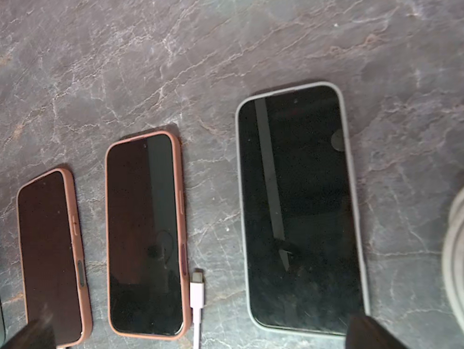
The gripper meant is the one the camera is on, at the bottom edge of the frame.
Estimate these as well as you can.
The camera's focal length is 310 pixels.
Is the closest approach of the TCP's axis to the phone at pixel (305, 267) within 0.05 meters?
No
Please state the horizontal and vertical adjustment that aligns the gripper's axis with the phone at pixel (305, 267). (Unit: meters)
right: 0.069 / down: 0.060
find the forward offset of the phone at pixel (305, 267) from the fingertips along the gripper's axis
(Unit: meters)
0.090
